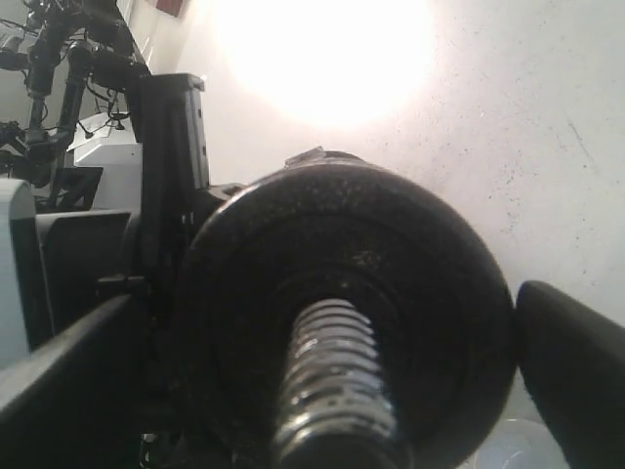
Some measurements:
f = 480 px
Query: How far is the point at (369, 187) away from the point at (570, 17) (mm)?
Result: 240
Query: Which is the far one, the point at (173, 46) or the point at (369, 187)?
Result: point at (173, 46)
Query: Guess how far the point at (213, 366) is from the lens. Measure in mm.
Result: 103
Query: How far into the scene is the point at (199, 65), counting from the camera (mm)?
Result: 850
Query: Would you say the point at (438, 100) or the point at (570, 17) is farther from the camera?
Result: point at (438, 100)
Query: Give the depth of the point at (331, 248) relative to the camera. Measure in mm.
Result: 98
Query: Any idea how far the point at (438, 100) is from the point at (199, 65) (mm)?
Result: 612
